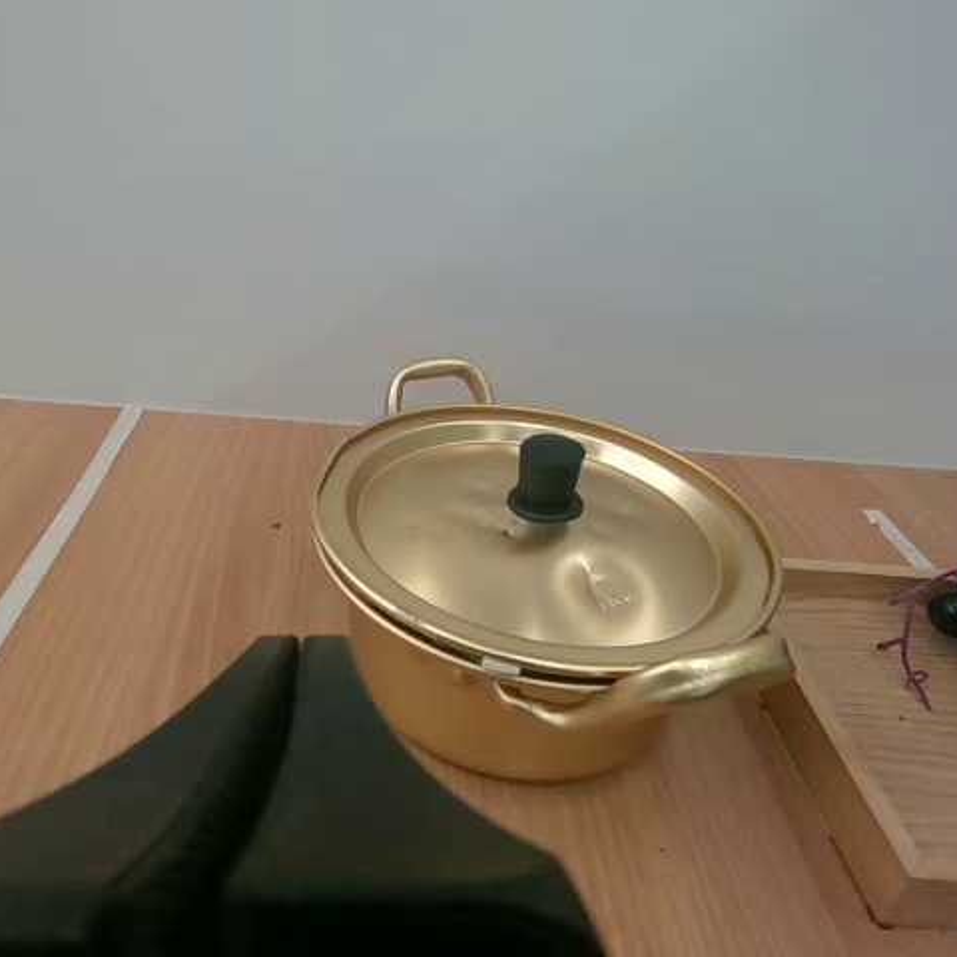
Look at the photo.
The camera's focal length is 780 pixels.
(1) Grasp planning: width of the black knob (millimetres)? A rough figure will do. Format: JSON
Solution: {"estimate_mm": 20}
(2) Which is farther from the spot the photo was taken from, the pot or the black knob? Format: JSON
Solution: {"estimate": "black knob"}
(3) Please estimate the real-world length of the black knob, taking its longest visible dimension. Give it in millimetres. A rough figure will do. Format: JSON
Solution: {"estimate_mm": 32}
